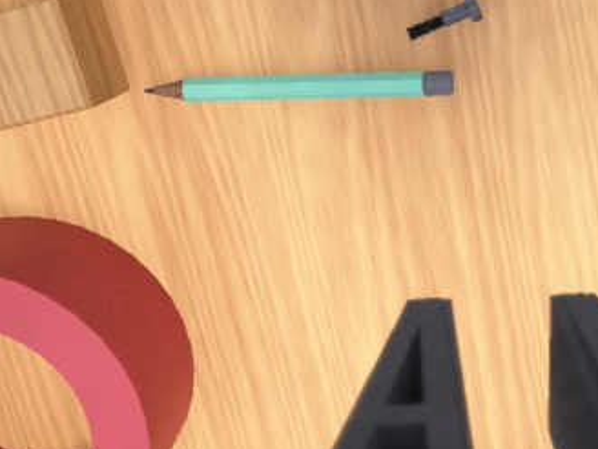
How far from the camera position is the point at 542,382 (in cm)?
29.6

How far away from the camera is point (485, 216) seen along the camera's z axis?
28.0 centimetres

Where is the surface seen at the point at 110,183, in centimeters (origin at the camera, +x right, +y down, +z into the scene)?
(-6.3, -1.4, 29.7)

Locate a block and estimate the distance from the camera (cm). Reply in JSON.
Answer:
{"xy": [39, 59], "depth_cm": 25.1}

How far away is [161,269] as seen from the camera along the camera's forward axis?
0.304 metres

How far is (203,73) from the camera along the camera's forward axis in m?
0.280

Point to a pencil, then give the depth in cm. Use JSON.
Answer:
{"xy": [309, 86], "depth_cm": 26.8}

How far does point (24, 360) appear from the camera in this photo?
0.324 meters

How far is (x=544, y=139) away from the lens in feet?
0.881

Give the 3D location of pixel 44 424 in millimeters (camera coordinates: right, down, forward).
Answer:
(-91, 71, 331)

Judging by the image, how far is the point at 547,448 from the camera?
0.997 feet

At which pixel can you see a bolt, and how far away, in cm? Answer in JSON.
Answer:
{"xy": [449, 17], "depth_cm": 25.4}

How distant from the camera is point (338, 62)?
27.1 centimetres
